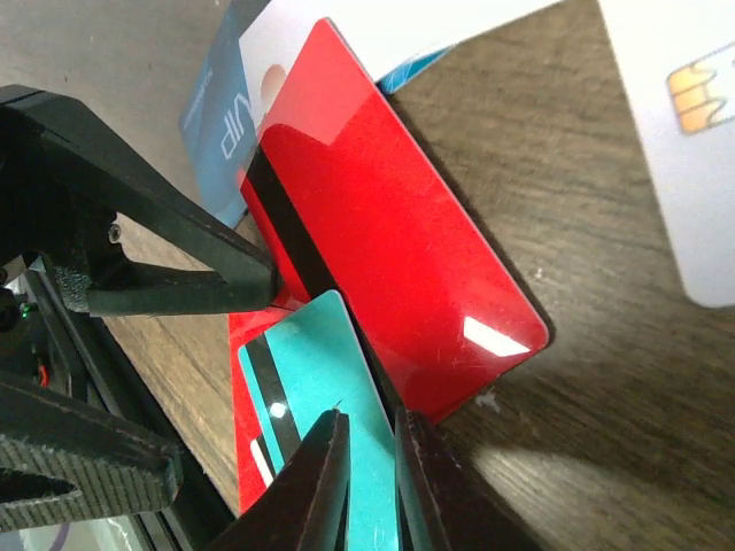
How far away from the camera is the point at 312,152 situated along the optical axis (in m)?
0.109

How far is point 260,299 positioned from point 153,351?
0.113 m

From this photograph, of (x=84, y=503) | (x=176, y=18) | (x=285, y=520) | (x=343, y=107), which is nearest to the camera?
(x=285, y=520)

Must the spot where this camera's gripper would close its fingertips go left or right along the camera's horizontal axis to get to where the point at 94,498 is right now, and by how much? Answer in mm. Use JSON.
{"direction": "left", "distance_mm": 48}

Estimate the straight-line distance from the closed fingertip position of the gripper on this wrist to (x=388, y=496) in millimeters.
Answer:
18

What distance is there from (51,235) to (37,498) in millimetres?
79

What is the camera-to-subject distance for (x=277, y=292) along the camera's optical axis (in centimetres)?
12.6

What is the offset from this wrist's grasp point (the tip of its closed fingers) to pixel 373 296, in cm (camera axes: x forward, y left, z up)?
(0.4, 0.0, 3.0)

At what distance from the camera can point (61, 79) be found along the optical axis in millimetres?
281

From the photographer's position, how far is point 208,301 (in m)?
0.130

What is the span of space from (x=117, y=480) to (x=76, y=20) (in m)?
0.272

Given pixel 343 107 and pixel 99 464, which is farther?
pixel 343 107

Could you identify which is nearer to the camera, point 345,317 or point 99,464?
point 99,464

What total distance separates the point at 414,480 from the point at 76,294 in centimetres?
12.5

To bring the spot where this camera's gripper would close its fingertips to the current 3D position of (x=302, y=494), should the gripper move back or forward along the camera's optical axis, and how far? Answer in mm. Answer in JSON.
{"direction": "back", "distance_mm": 35}

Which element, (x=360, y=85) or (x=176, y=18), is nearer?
(x=360, y=85)

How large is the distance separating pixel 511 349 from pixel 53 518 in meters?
0.088

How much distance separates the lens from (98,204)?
13.3 centimetres

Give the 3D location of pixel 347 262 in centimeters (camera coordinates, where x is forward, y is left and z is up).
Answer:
(10.4, 0.4, 0.3)

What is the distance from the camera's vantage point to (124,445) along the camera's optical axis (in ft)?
0.240

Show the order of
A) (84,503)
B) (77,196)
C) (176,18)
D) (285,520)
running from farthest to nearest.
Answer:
(176,18) > (77,196) > (84,503) > (285,520)

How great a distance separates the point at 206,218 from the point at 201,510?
158mm

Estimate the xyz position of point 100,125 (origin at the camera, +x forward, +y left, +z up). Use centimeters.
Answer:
(12.2, 7.3, 4.1)

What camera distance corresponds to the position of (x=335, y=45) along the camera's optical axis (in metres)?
0.100

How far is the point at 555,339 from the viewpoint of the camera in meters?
0.073

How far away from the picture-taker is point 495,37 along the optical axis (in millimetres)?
75

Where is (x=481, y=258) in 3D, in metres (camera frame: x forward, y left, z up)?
(0.080, -0.021, 0.003)
